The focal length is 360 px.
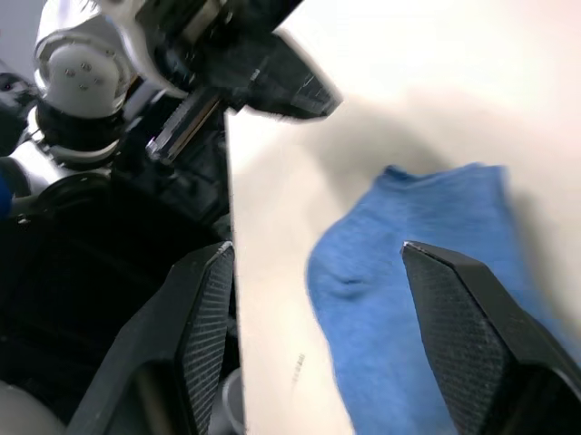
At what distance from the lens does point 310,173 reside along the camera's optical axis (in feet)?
0.933

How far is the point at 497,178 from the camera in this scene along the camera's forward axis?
161 mm

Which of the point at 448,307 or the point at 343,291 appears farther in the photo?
the point at 343,291

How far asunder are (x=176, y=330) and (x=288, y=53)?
0.394 ft

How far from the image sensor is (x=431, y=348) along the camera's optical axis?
8.5 centimetres

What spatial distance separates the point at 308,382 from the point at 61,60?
0.784 ft

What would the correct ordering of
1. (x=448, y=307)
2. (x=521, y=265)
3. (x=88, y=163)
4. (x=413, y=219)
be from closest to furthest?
(x=448, y=307) < (x=521, y=265) < (x=413, y=219) < (x=88, y=163)

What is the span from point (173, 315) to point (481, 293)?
0.058 m

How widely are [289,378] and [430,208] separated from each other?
11.9cm

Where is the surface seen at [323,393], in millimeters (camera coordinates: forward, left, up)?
(177, -16, -89)

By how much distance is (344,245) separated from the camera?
21.3 cm

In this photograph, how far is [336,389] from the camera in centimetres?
17.4

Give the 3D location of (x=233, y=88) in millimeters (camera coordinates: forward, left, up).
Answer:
(152, 25, 56)

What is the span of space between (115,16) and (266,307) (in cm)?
18.1

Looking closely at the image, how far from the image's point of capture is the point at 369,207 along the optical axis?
0.212m

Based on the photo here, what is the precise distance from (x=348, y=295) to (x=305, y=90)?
0.375 feet

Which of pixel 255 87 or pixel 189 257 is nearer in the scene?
pixel 189 257

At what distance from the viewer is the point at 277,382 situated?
7.82 inches

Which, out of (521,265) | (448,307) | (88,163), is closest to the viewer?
(448,307)

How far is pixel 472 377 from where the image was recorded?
65 millimetres

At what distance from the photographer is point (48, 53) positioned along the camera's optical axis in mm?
214

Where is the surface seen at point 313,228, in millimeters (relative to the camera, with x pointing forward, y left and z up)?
(245, -15, -8)

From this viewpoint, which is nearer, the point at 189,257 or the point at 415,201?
the point at 189,257
